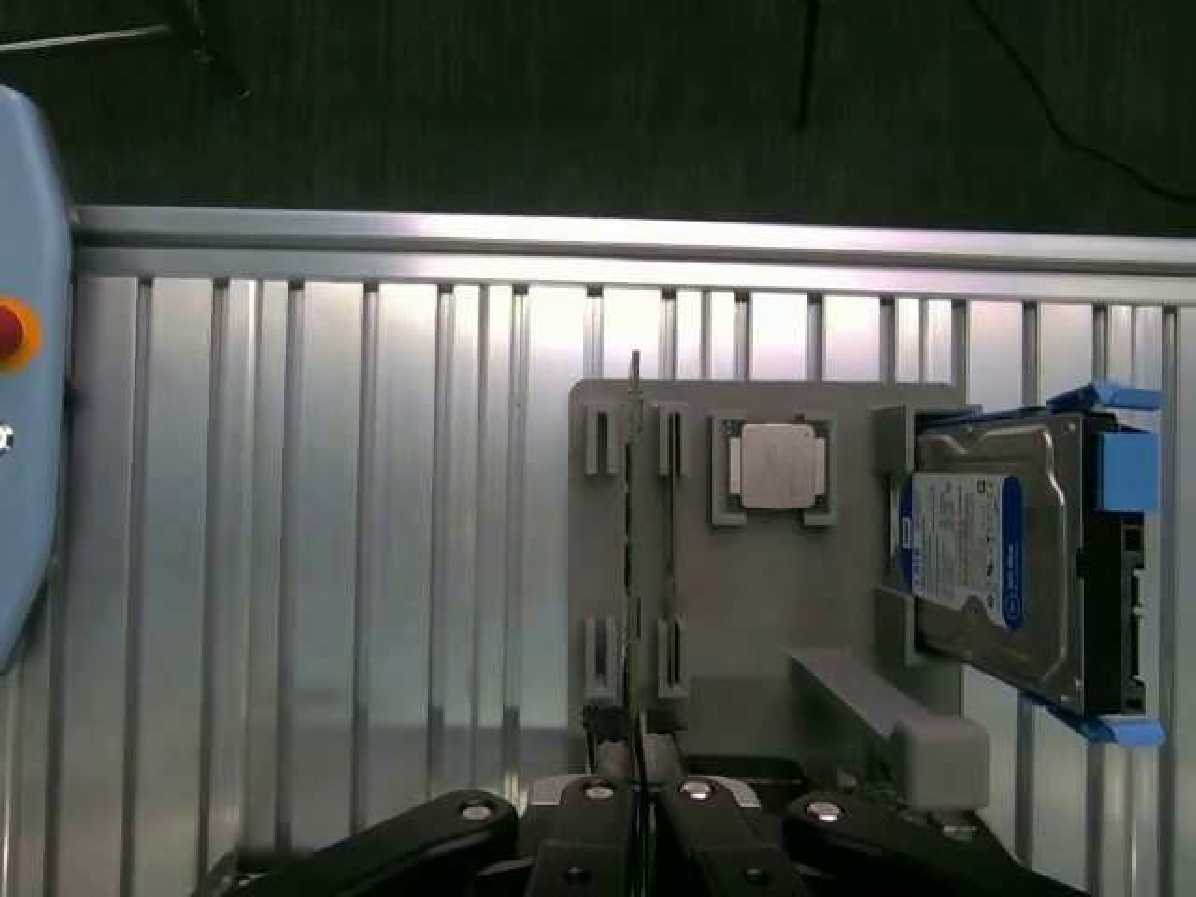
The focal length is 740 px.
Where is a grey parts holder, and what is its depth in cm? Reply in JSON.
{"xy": [774, 583], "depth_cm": 38.6}
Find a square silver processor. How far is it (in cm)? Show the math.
Pixel: (778, 453)
Endpoints: (740, 467), (825, 467)
Apparent size = 825 - 740 = 85 px
True size ≈ 4.4 cm
Distance from the camera = focal length · true size / apparent size = 740 · 4.4 / 85 = 38.3 cm
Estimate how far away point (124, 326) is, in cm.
38.6
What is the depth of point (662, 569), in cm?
38.4
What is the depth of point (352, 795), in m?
0.385
